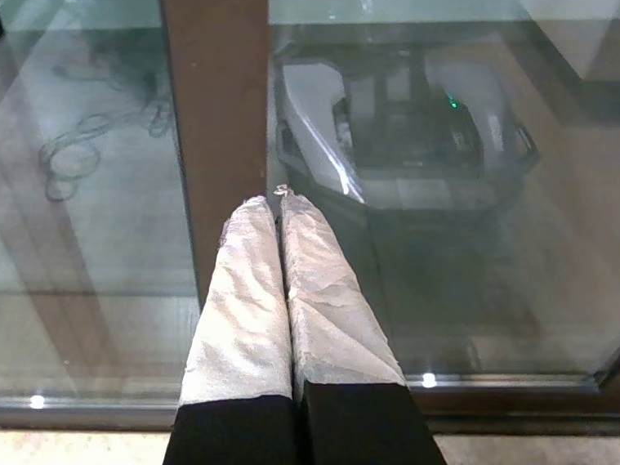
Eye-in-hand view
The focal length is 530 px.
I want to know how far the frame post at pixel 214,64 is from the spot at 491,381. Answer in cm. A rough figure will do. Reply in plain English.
The actual distance between the frame post at pixel 214,64 and the spot at 491,381 is close to 79 cm.
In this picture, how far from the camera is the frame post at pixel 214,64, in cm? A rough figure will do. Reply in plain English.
From where the picture was taken, the frame post at pixel 214,64 is about 42 cm away.
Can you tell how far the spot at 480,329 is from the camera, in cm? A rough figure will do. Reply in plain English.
In camera coordinates, the spot at 480,329 has a depth of 88 cm.
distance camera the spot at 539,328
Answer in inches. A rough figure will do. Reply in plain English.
Seen from the camera, the spot at 539,328 lies at a depth of 35 in.
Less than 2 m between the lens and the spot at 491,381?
yes
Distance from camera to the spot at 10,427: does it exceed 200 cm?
no
